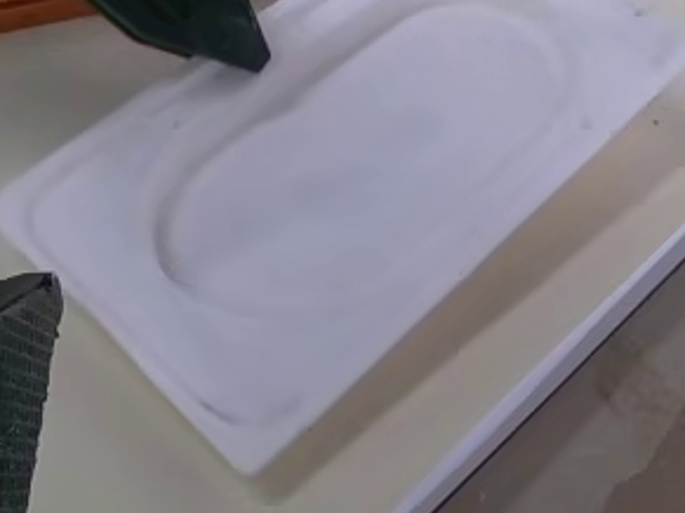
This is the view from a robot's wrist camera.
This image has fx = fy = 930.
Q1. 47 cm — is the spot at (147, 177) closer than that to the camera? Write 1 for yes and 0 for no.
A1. 1

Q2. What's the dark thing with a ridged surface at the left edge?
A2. A gripper finger

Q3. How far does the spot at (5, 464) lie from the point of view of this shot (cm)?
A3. ~8.3 cm.

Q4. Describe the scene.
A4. A white rectangular panel with a rounded, elongated recess lies on a pale surface. Dark gripper fingers reach in from the top and left edges. A pale ledge and a brownish area are visible toward the lower right.

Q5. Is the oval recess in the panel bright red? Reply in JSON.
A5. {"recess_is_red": false, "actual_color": "white"}

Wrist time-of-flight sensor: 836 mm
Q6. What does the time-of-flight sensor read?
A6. The time-of-flight sensor reads 836 mm.

